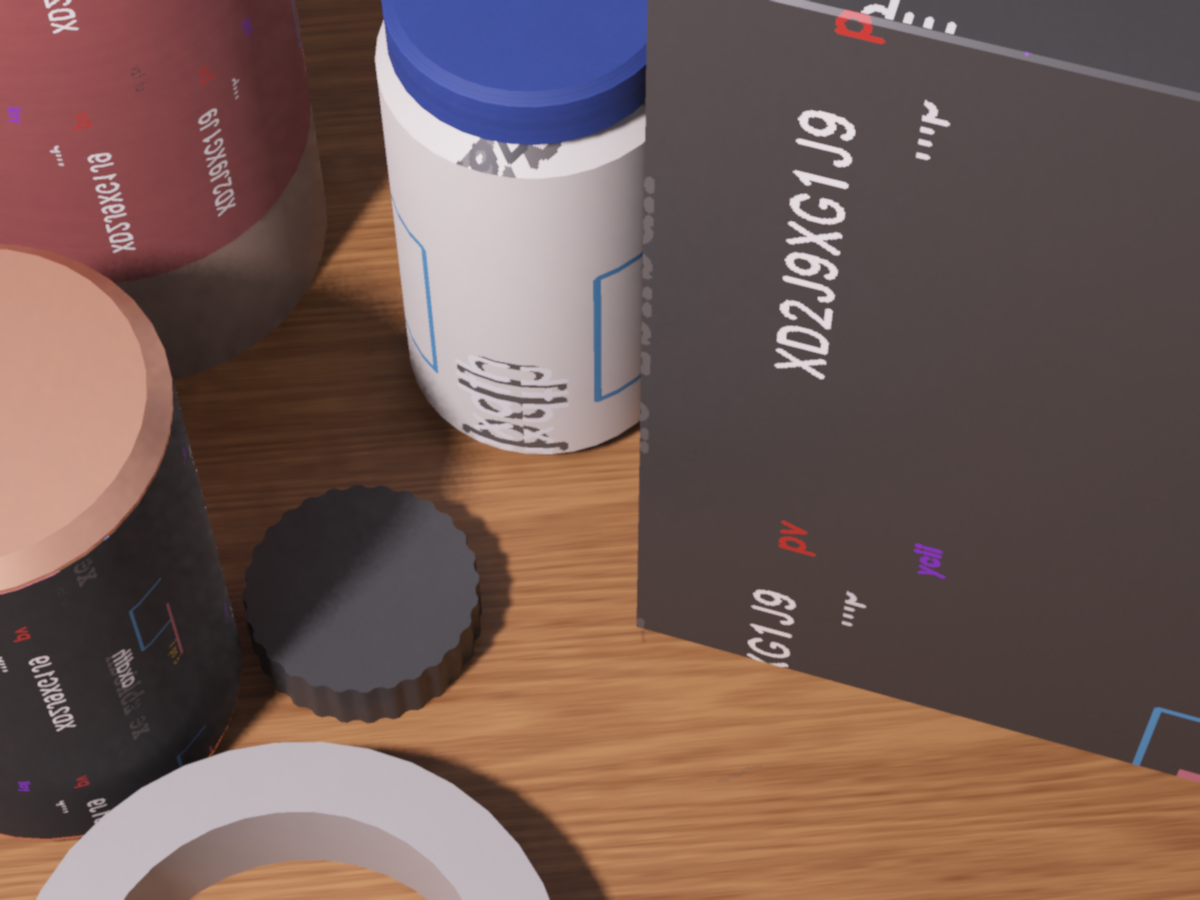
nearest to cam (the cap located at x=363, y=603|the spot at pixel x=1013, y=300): the spot at pixel x=1013, y=300
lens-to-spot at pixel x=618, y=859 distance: 54 cm
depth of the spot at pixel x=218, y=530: 58 cm
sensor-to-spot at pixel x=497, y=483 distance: 58 cm
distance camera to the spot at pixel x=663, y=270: 45 cm
